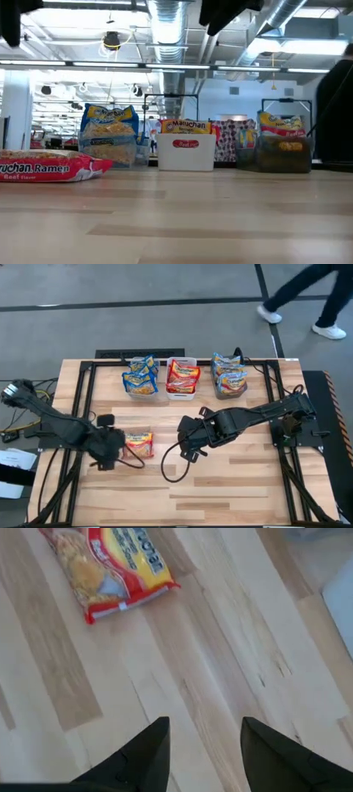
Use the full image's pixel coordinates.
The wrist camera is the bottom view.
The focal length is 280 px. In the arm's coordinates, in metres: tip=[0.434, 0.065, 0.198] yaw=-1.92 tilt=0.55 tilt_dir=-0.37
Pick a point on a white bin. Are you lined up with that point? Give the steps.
White bin: at (348, 613)
Where the gripper would land: (187, 733)
Gap right in the picture: about 0.183 m
Gap up in the picture: about 0.134 m
Picture right, in the arm's axes = (cos(yaw), sin(yaw)) = (cos(-1.92), sin(-1.92)) = (-0.342, -0.940)
Picture up, in the arm's axes = (-sin(yaw), cos(yaw)) = (0.940, -0.342)
Move = gap right * picture right + gap up * picture up = 0.183 * (-0.342, -0.940) + 0.134 * (0.940, -0.342) = (0.063, -0.218) m
Goal = tip + move = (0.434, 0.065) + (0.063, -0.218) = (0.497, -0.153) m
Length of the move = sqrt(0.063^2 + (-0.218)^2) = 0.227 m
Lined up (within 0.02 m)? 0.227 >= 0.02, so no
